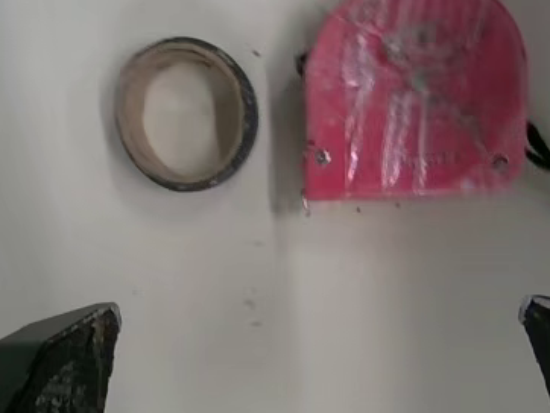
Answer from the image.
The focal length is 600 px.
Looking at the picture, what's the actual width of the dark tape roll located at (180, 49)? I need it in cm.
Probably around 4.0 centimetres.
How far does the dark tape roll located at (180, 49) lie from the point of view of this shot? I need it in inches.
The depth is 6.4 inches.
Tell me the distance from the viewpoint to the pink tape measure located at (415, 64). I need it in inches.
It's roughly 5.8 inches from the lens.
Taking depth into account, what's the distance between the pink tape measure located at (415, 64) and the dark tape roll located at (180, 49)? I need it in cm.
They're about 6.3 centimetres apart.
